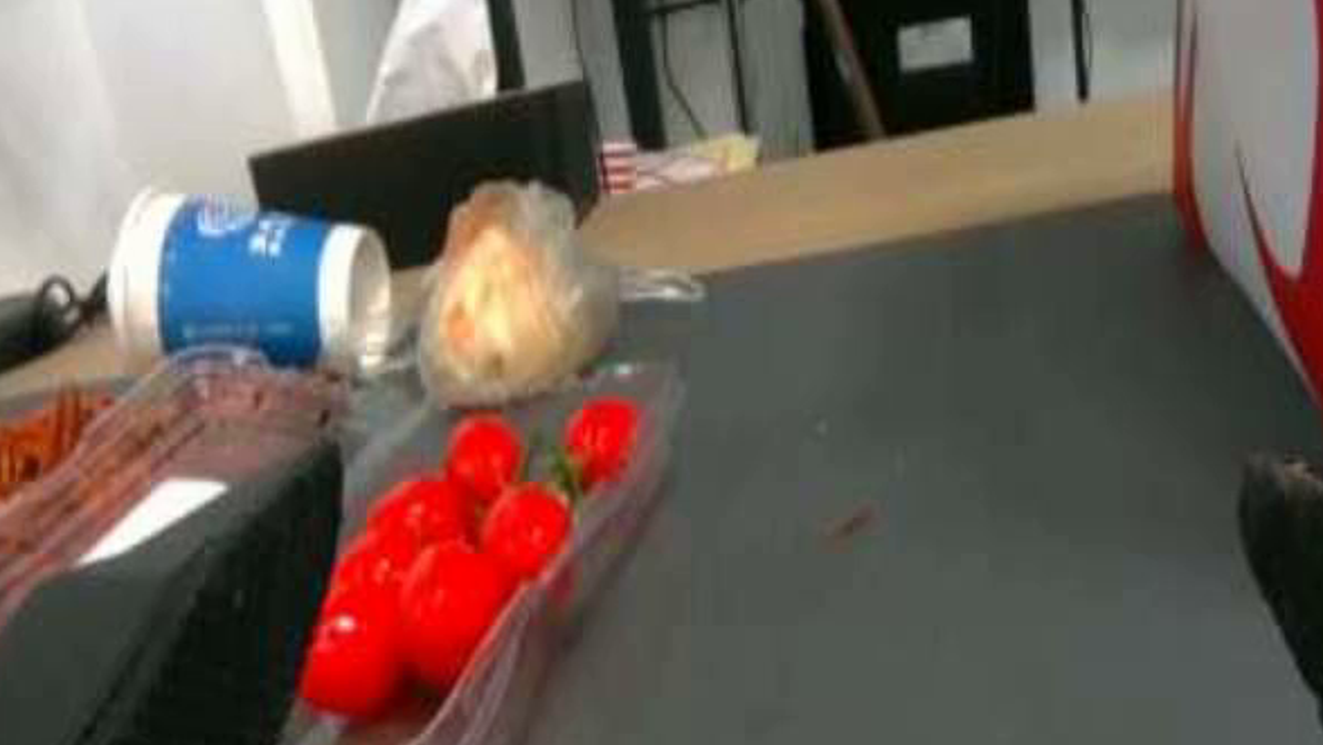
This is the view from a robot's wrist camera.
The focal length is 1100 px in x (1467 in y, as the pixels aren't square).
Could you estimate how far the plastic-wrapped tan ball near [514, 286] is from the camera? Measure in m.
It's roughly 0.483 meters from the lens.
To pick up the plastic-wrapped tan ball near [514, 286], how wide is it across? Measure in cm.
8.9 centimeters, roughly.
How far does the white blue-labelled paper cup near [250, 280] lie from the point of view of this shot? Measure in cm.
Estimated at 54.3 centimeters.
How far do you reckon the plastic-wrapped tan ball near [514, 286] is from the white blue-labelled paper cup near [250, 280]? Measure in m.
0.154 meters or so.
